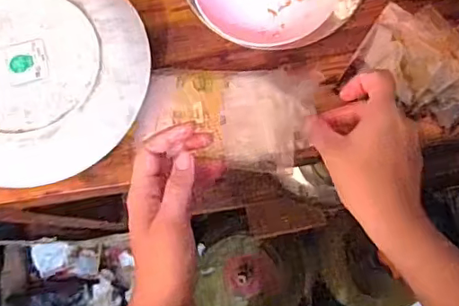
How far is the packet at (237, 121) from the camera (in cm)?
47.8
